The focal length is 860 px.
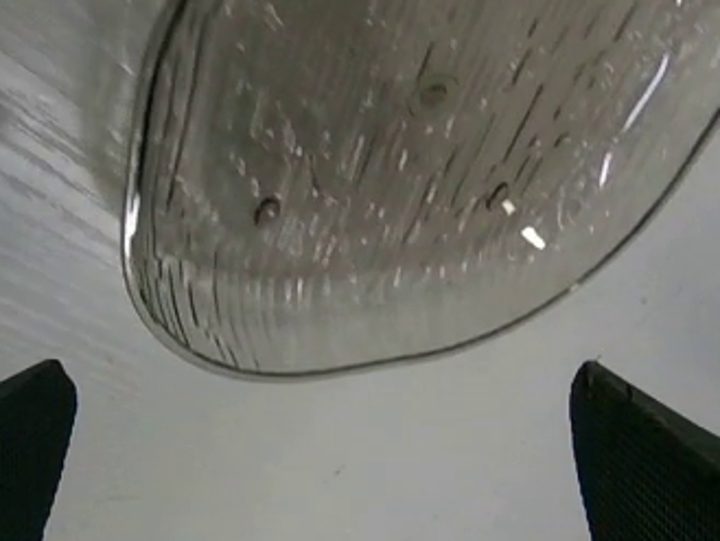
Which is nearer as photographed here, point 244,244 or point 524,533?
point 244,244

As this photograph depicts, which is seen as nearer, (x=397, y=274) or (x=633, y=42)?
(x=633, y=42)

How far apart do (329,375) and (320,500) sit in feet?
0.264

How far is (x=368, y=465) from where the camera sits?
1.023 ft

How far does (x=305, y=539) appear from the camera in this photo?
33.5 centimetres

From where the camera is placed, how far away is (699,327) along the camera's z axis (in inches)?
13.58

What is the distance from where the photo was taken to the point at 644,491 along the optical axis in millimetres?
109

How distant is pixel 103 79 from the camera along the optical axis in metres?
0.154

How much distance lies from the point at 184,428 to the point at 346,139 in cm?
10.4

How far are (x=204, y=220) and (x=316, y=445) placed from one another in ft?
0.390

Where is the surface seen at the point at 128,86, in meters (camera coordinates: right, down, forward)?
(-0.043, -0.034, 0.157)

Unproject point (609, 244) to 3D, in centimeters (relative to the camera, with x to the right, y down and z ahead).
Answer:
(7.8, -0.8, 26.9)

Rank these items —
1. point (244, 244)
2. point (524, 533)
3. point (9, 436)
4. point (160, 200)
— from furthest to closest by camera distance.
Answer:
point (524, 533)
point (244, 244)
point (160, 200)
point (9, 436)

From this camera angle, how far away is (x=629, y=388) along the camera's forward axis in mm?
128

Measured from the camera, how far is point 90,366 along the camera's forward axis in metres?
0.209

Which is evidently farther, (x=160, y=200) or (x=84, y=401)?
(x=84, y=401)

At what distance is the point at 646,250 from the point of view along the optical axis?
0.927 feet

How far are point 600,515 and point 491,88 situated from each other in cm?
10.5

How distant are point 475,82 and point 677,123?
0.246ft

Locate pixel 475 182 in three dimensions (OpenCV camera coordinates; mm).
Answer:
(29, -22, 220)

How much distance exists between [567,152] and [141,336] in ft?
0.391

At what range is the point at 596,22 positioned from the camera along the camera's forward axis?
19.6 cm

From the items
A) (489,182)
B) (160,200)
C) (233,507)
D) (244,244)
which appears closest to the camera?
(160,200)
